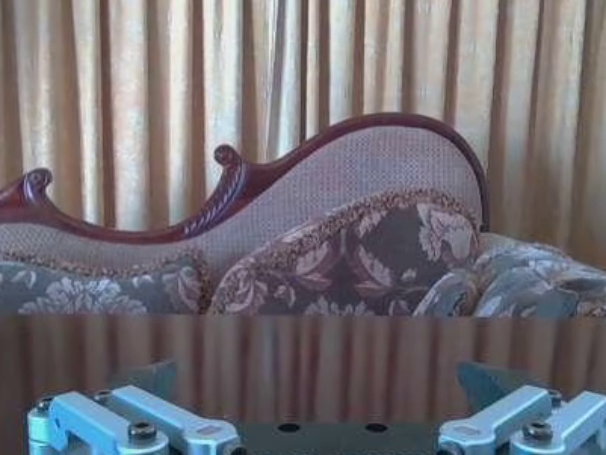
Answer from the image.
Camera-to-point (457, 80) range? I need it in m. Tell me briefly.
It's 2.36 m away.
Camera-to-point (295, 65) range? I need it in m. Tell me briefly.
It's 2.26 m away.
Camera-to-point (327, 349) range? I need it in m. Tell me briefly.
It's 0.53 m away.
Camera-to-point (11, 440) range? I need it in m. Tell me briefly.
It's 0.36 m away.
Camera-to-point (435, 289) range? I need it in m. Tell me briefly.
It's 1.34 m away.
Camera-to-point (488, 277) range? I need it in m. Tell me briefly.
It's 1.45 m away.
